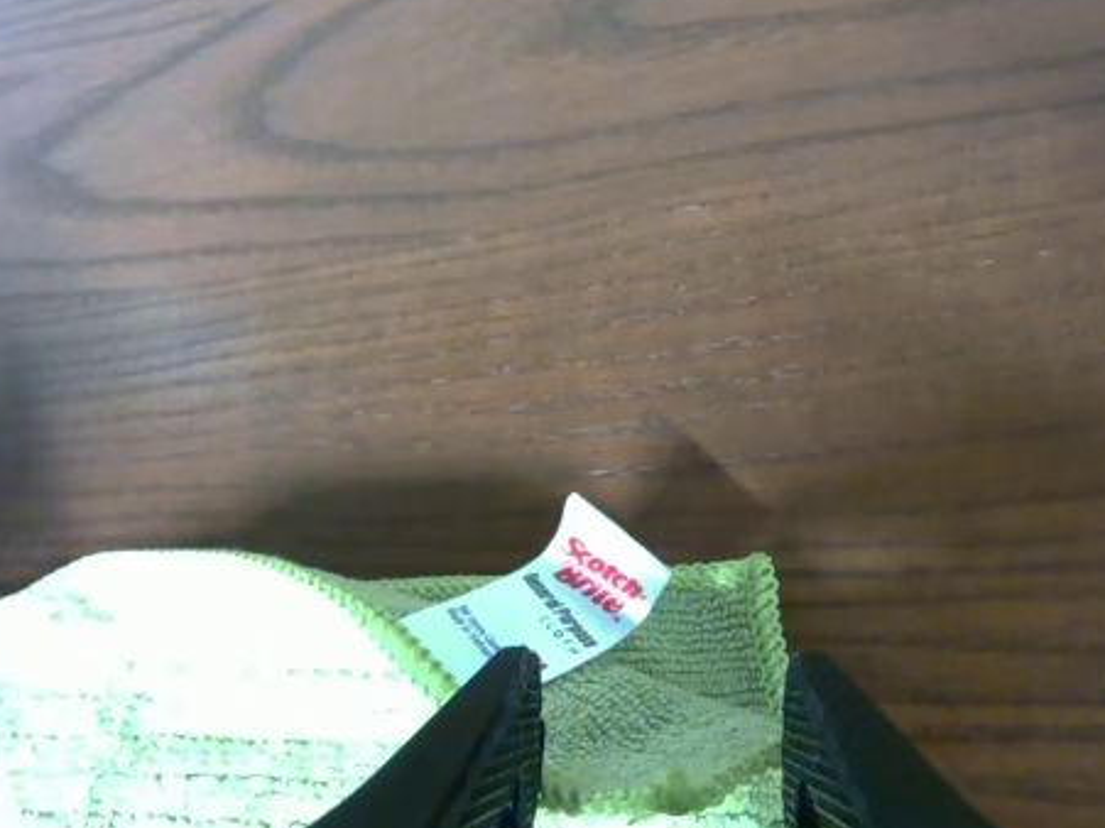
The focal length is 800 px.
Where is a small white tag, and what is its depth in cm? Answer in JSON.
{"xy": [572, 603], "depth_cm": 13.5}
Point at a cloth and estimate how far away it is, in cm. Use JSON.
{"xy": [140, 714], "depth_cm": 15.3}
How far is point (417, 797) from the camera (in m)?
0.060
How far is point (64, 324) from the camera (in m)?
0.225
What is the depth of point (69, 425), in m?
0.210
